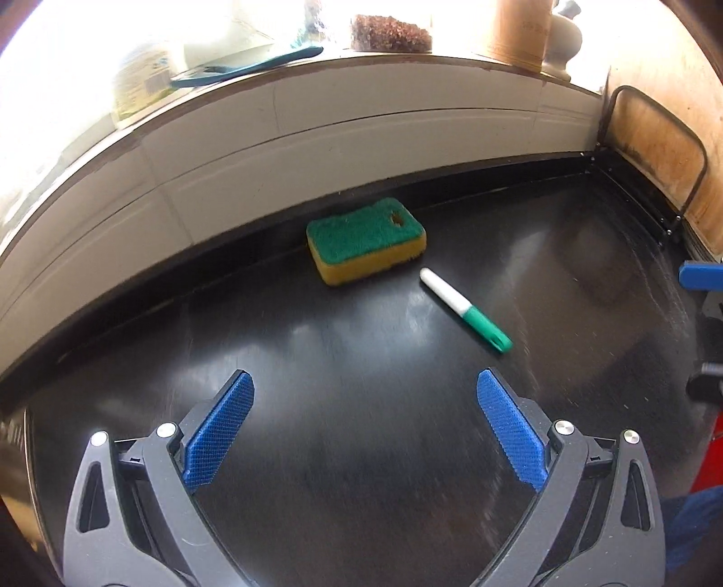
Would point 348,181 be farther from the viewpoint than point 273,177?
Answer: yes
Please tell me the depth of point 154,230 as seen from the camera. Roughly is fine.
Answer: 20 cm
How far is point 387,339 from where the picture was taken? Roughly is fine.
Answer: 21 cm
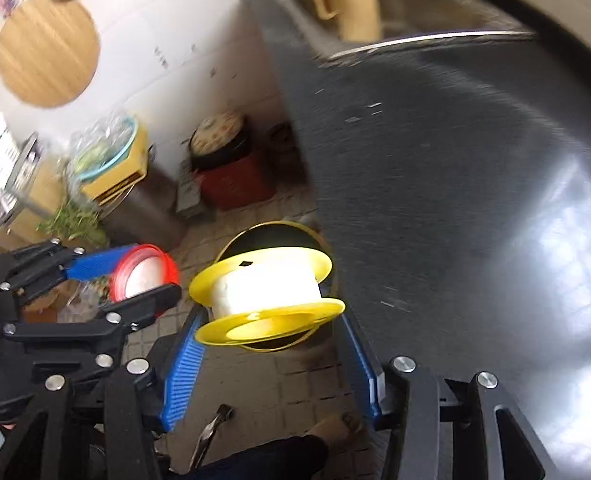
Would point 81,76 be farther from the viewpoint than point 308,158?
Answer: yes
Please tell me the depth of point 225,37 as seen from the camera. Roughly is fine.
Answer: 82 cm
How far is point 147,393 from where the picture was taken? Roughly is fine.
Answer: 6 cm
